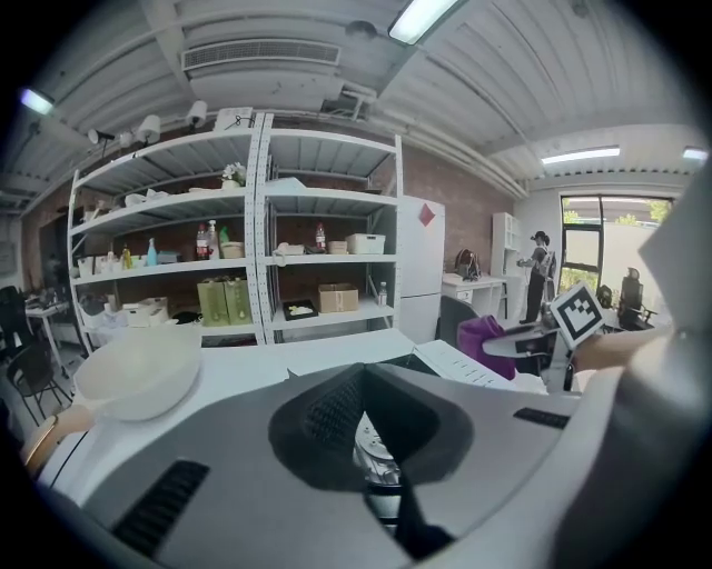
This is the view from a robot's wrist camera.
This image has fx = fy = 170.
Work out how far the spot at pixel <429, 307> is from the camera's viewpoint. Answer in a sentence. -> Seen from the camera, the spot at pixel <429, 307> lies at a depth of 154.0 centimeters.
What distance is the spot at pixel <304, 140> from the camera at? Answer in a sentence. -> From the lens, the spot at pixel <304, 140> is about 93.2 centimeters away.
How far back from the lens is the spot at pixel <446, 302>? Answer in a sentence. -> As far as I can tell, the spot at pixel <446, 302> is 92.3 centimeters from the camera.
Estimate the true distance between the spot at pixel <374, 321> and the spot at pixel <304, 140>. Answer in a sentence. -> Between the spot at pixel <374, 321> and the spot at pixel <304, 140>, the distance is 171.1 centimeters.
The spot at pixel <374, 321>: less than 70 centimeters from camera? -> No.
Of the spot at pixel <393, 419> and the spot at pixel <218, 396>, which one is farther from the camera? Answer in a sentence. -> Comparing how far the spot at pixel <218, 396> and the spot at pixel <393, 419> are from the camera, the farther is the spot at pixel <218, 396>.
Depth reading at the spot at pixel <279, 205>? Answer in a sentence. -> The z-distance from the camera to the spot at pixel <279, 205> is 115.1 centimeters.
